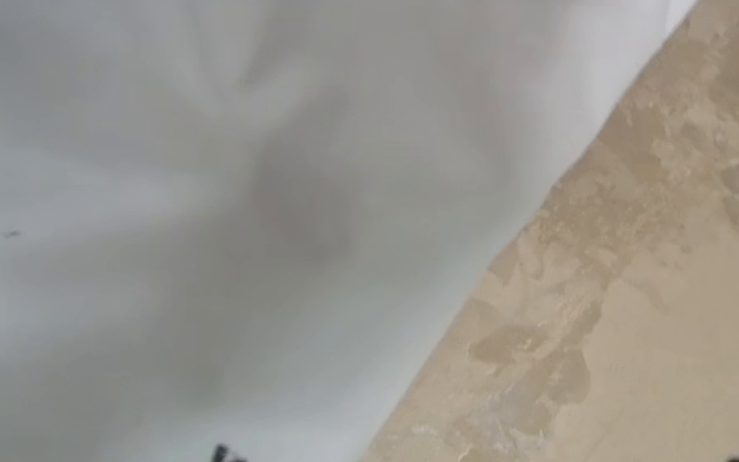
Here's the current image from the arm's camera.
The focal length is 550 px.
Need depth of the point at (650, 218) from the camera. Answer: 0.20 m
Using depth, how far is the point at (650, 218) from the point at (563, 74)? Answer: 0.09 m
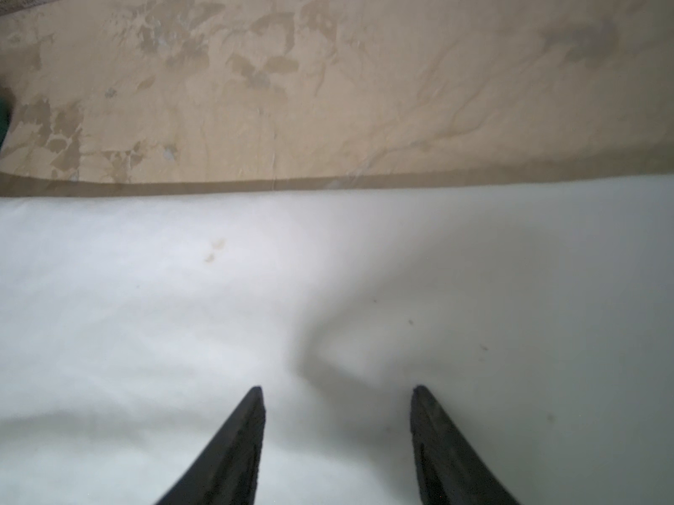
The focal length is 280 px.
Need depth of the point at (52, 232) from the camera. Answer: 0.17 m
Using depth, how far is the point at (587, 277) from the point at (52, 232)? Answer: 0.26 m
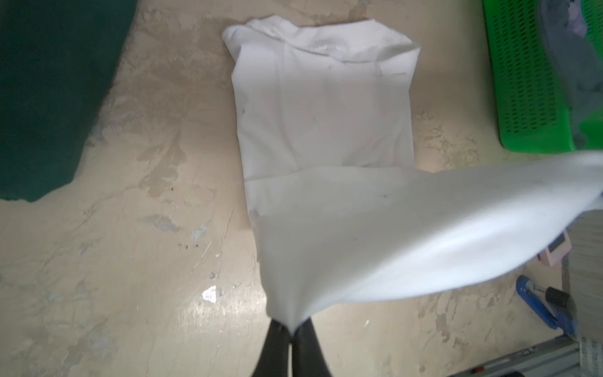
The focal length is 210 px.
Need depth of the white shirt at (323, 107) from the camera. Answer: 0.30 m
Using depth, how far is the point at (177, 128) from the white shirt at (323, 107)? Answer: 0.19 m
